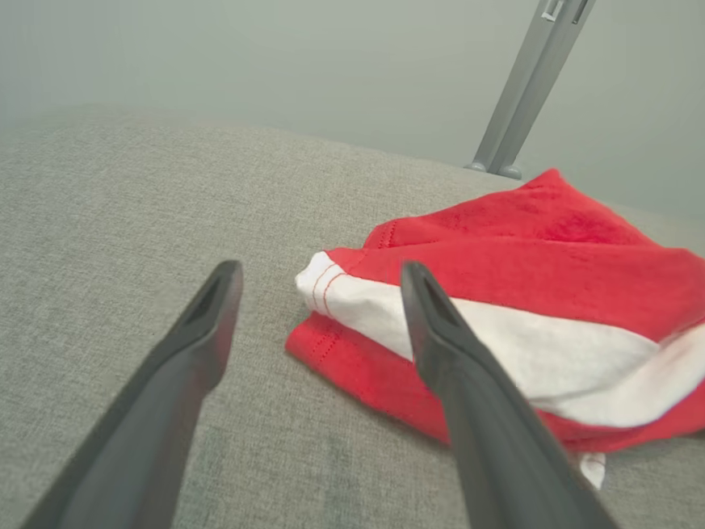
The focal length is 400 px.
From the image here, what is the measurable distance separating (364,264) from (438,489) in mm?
92

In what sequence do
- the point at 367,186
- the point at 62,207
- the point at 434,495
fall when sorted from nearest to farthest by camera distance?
the point at 434,495, the point at 62,207, the point at 367,186

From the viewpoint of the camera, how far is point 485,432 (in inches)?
2.67

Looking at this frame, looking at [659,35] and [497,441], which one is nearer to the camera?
[497,441]

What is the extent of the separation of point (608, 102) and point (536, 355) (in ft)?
2.077

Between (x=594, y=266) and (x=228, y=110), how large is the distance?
2.139ft

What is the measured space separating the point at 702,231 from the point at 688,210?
43.9cm

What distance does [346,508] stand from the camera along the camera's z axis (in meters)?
0.144

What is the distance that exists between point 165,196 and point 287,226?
86 millimetres

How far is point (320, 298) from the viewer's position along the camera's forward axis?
16.7 cm

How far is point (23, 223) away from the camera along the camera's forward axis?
0.211m

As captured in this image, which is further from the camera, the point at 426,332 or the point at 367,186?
the point at 367,186

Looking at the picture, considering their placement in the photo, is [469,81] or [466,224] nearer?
[466,224]

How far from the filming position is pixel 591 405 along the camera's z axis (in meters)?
0.152

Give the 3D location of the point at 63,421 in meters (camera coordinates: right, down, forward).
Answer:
(-0.112, 0.061, 0.141)

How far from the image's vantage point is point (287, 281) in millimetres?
213

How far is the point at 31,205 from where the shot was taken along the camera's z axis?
22.4cm

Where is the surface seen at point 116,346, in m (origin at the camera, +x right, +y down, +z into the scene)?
(-0.106, 0.037, 0.167)

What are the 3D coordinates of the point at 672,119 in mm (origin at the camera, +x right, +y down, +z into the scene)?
(485, -222, 627)

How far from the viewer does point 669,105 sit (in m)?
0.615

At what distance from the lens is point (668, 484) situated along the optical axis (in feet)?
0.571

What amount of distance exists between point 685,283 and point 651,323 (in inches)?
0.93

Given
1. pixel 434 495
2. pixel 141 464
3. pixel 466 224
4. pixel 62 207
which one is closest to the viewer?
pixel 141 464
